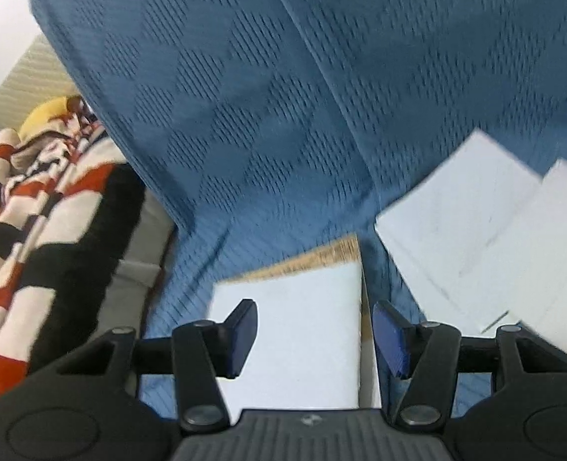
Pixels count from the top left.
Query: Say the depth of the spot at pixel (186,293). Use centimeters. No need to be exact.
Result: Looks like 55 centimeters.
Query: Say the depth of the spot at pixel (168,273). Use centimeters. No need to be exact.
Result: Looks like 61 centimeters.
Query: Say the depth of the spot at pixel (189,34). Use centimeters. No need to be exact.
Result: Looks like 42 centimeters.
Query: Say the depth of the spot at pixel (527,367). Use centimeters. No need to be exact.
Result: Looks like 7 centimeters.
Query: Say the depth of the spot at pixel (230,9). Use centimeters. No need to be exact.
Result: Looks like 38 centimeters.
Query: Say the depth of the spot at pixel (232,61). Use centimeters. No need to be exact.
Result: Looks like 43 centimeters.
